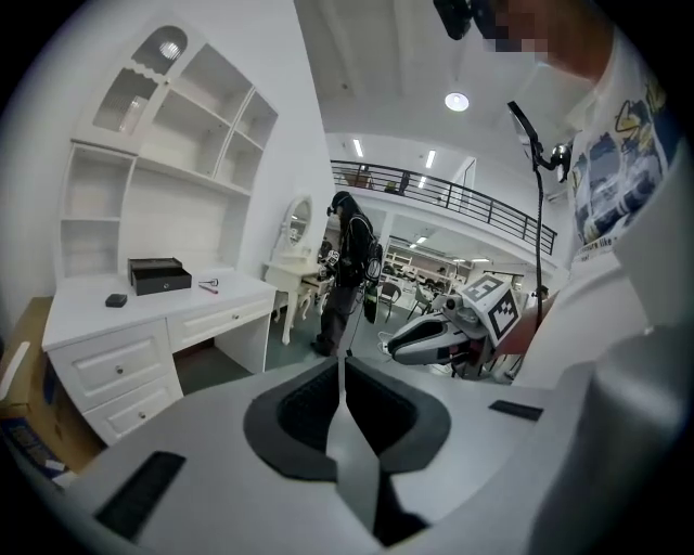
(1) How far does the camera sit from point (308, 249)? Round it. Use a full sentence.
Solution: The estimated depth of point (308, 249) from the camera is 2.22 m.
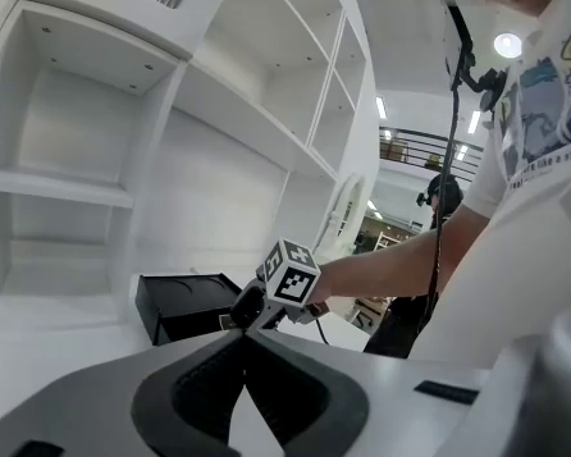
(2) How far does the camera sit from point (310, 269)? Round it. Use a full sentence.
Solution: The estimated depth of point (310, 269) from the camera is 0.29 m.
